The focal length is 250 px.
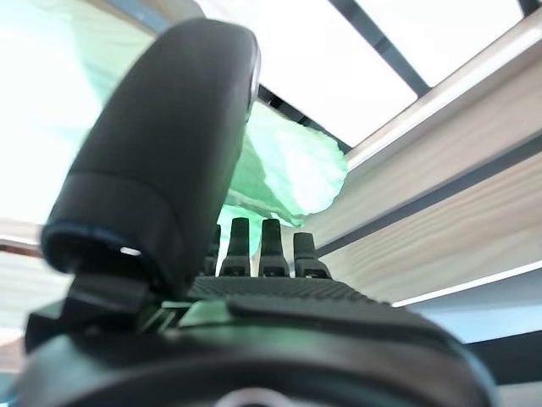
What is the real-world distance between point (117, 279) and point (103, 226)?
0.012m

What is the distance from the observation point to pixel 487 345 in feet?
0.599

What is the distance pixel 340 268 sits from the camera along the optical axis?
0.256 metres

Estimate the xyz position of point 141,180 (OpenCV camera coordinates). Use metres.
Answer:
(-0.023, -0.005, 0.055)

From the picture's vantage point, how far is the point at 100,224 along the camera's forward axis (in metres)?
0.051

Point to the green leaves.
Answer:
(288,165)

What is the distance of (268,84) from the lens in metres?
0.203

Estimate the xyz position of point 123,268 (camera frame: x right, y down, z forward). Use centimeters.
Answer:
(-2.7, 1.4, 5.6)

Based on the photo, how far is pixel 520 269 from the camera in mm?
160

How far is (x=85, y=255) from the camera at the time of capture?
0.056m

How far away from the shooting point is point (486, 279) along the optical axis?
0.172 m

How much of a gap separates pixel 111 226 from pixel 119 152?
0.017 metres

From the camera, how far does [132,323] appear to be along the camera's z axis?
0.170 feet
